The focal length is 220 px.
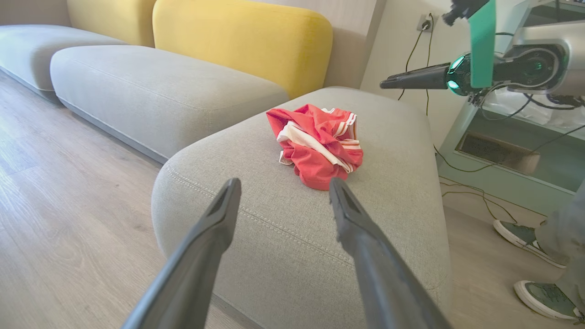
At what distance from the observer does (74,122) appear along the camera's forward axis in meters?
1.13

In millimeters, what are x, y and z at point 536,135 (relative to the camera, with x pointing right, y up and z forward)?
(1224, 113, 1054)

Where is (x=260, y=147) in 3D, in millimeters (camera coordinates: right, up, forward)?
(-63, 22, 470)

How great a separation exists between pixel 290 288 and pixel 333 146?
229 mm

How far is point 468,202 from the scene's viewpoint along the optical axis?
110.2cm

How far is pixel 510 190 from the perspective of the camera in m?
1.14

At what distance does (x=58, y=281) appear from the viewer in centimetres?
50.3

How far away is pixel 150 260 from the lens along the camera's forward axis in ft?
1.93

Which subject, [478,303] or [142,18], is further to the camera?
[142,18]

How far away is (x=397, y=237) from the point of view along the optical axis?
32.2 cm

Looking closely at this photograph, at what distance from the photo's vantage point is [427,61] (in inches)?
47.42

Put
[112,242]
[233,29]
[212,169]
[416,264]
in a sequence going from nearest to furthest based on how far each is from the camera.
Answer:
[416,264], [212,169], [112,242], [233,29]

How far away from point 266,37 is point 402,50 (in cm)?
76.7

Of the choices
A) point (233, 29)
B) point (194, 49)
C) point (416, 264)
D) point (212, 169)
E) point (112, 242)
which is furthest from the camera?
point (194, 49)

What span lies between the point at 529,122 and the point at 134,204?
1716 millimetres

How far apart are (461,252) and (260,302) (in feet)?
2.70

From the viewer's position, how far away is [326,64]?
1.17 metres

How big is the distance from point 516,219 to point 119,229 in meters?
1.66

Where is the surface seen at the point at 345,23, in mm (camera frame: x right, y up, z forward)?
(281, 691, 1142)

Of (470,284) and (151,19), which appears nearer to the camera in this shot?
(470,284)

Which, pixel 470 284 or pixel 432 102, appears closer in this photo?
pixel 470 284

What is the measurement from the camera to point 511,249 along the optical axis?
2.823 feet

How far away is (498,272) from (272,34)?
131.5cm
